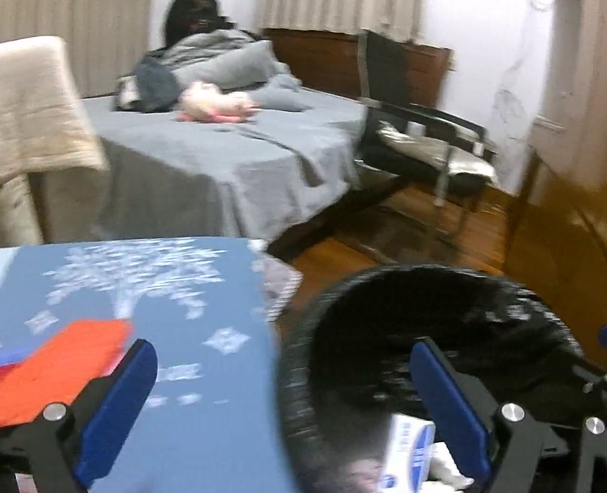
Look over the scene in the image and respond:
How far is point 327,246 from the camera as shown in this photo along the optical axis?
56.00 inches

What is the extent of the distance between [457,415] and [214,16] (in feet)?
10.832

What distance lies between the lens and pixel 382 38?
1.204m

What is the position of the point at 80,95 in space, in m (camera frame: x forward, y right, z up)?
(1.975, -1.694, 1.185)

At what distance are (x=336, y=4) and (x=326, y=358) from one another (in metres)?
2.888

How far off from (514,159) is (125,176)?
2424mm

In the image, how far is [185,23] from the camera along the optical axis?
233.7cm

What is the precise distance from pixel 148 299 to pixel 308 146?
90.1 cm

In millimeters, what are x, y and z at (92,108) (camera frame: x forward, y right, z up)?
(1440, -1125, 760)

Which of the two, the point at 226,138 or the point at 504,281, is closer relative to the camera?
the point at 504,281

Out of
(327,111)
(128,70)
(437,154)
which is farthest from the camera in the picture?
(128,70)

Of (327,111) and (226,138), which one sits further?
(327,111)

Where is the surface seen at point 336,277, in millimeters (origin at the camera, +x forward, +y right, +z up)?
(1248, 122, -114)

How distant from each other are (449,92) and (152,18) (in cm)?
254.2

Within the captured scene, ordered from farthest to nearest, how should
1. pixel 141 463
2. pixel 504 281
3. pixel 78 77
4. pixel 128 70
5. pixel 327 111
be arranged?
pixel 128 70, pixel 78 77, pixel 327 111, pixel 504 281, pixel 141 463

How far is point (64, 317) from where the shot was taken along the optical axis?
25.8cm

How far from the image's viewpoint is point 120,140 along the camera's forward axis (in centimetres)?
100.1

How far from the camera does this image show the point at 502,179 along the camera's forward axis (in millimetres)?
2163

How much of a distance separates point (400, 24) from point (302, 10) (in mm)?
897

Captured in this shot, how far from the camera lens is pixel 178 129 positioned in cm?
103.0

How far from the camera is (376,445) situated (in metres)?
0.320

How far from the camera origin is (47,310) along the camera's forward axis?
0.850ft

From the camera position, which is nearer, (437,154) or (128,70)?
(437,154)
